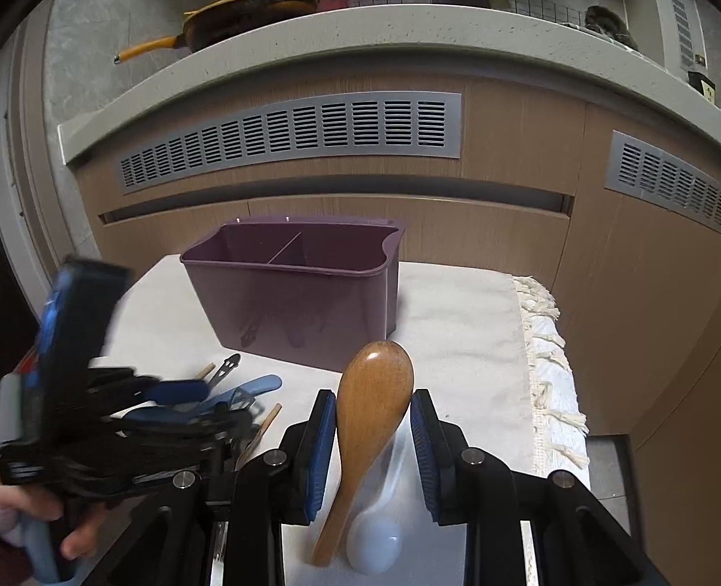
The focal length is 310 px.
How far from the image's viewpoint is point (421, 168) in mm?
334

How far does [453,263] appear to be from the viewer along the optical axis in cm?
39.0

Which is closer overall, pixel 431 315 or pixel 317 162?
pixel 431 315

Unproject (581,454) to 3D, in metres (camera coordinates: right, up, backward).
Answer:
(0.159, -0.113, -0.155)

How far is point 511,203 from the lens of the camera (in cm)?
33.7

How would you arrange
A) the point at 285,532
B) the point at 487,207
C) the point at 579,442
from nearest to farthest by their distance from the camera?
the point at 285,532 < the point at 579,442 < the point at 487,207

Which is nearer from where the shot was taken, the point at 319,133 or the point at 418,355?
the point at 418,355

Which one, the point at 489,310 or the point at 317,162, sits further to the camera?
the point at 317,162

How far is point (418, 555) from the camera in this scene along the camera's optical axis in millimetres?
128

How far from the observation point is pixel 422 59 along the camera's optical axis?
25.9 centimetres

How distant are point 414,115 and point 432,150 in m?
0.046

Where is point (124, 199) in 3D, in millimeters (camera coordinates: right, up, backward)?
(-460, 192, -450)

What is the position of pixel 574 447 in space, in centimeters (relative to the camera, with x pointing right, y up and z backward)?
(15.7, -11.0, -16.3)

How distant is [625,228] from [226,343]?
19.95 inches

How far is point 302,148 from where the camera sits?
0.349 meters

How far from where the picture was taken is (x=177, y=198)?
438mm

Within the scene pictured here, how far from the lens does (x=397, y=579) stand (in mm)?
116

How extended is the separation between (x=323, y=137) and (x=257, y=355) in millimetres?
259

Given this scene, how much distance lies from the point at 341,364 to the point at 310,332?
39 mm

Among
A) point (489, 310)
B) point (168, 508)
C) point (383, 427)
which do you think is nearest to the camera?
point (168, 508)

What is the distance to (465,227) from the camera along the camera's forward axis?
36.0cm

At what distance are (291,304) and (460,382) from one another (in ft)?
0.485

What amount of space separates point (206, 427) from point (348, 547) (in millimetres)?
109
